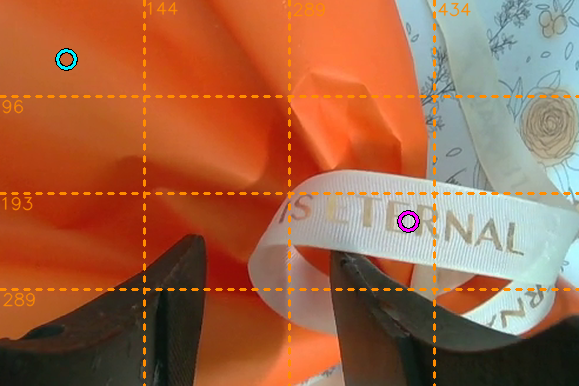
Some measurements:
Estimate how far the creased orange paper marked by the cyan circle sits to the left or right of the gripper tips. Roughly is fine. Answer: left: 2 inches
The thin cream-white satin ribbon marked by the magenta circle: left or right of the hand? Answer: right
